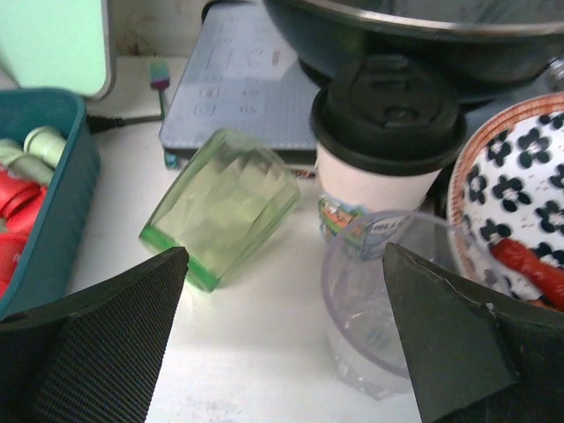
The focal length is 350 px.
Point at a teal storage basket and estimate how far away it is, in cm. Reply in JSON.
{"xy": [44, 270], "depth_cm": 21.3}
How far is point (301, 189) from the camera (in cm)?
30.9
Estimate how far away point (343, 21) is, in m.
0.218
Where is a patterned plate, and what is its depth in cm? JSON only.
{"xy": [506, 189], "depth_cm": 24.5}
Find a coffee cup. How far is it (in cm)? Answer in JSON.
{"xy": [389, 122], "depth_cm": 17.1}
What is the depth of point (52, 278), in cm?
22.4
